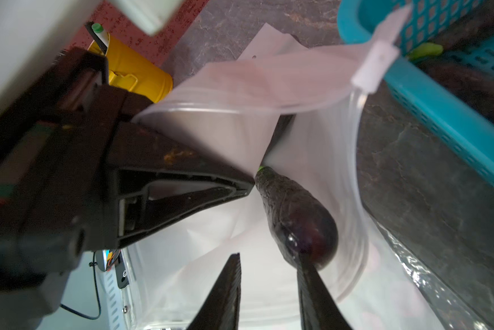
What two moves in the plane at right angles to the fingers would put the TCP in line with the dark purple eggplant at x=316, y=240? 0.022 meters to the right and 0.014 meters up
